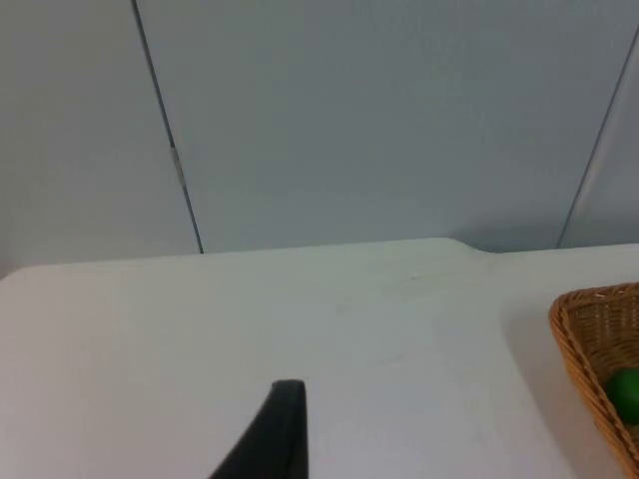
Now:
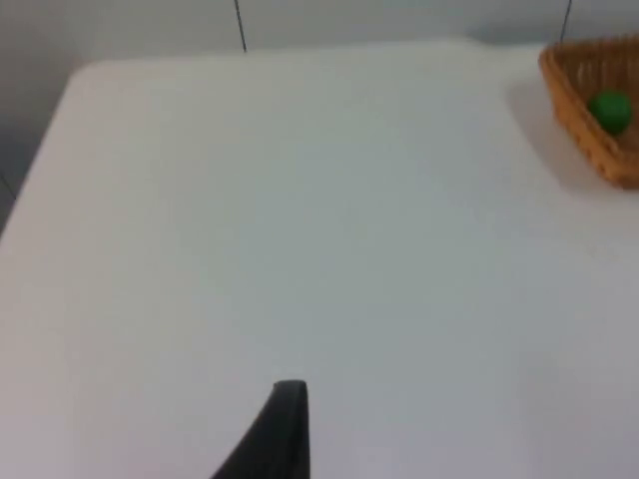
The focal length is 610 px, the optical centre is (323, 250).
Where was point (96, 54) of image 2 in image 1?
[33, 259]
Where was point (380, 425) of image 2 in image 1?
out of view
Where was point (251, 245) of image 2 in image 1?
out of view
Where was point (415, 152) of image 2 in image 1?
[408, 427]
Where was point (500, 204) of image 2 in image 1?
out of view
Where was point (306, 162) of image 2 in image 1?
hidden
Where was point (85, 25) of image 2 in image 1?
[18, 234]
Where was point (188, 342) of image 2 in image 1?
out of view
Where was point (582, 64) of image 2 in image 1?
[597, 314]
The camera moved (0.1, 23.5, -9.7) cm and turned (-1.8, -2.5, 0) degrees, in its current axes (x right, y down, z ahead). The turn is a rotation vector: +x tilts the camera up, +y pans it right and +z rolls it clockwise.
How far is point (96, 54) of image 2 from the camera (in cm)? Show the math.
In image 1: (33, 259)
Lens distortion: small
Corrected for the turn = (33, 259) rotated by (1.8, 2.5, 0) degrees = (65, 240)
Shift in y = 240 - 54 = 186 px
Pixels from centre = 240 - 250 = -10 px
Depth = (focal length * move down - pixels from centre * move ahead) / shift = (610 * 23.5 - (-10) * (-9.7)) / 186 = (14335 - 97) / 186 = 14238 / 186 = 76.5 cm
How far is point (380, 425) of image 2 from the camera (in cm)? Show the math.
In image 1: out of view, so can't triangulate
Estimated depth: about 41.8 cm
